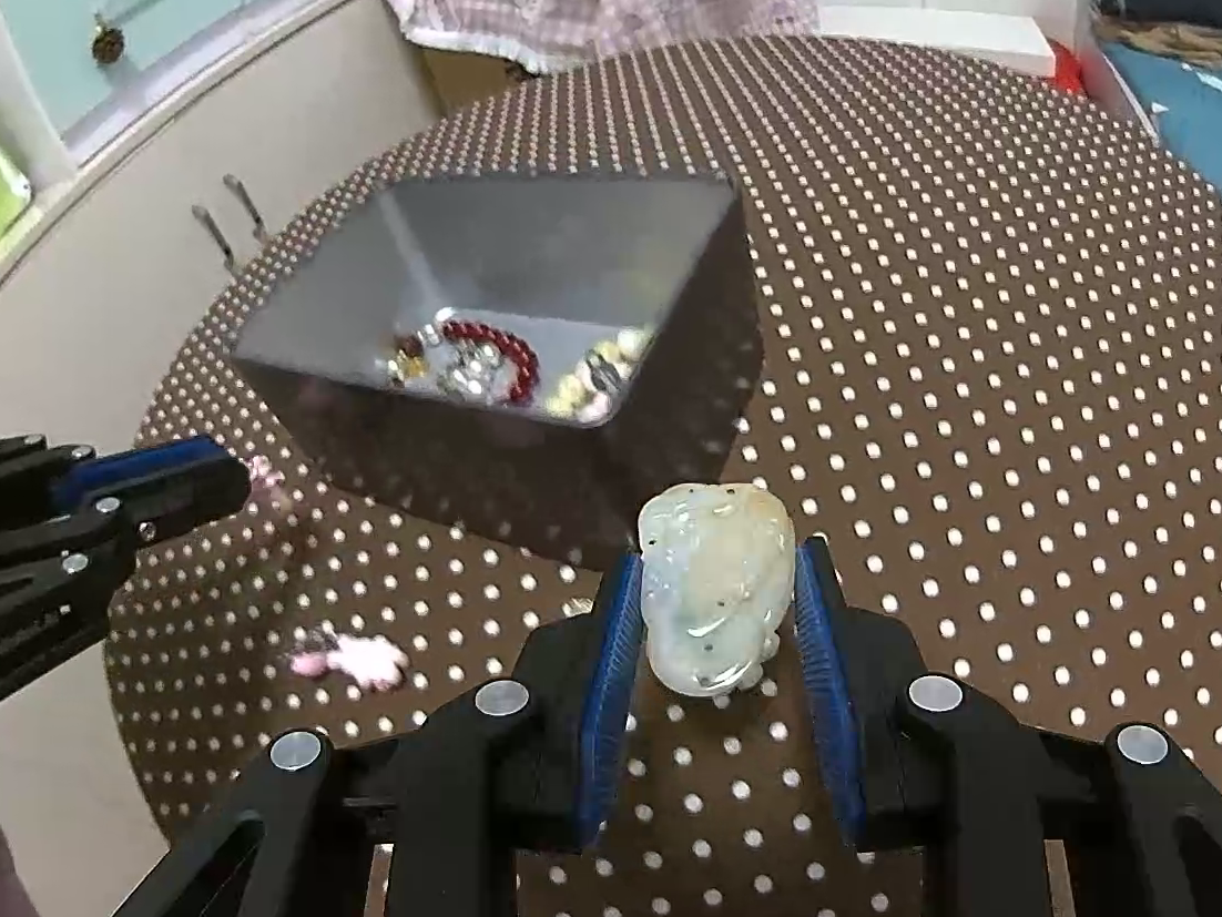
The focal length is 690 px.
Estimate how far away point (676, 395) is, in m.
0.17
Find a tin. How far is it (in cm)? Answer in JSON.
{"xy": [466, 466], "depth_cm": 16.8}
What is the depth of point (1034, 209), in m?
0.28
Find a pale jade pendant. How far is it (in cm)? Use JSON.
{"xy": [716, 589], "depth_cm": 12.0}
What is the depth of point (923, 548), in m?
0.18
